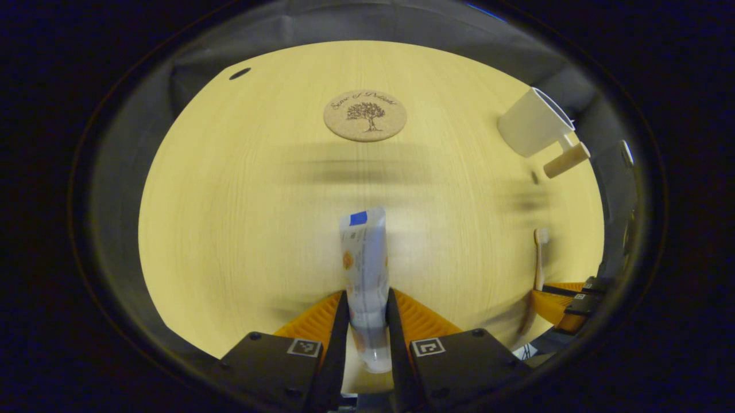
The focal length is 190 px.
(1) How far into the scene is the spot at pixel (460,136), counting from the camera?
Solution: Roughly 20.4 cm.
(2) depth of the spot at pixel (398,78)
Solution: Roughly 23.6 cm.
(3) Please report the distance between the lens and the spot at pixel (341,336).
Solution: Roughly 7.7 cm.
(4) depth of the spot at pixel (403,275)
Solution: Roughly 16.1 cm.
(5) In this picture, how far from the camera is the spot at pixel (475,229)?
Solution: Roughly 17.3 cm.
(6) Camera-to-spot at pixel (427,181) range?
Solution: Roughly 18.3 cm.
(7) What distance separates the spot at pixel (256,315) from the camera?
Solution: Roughly 13.8 cm.
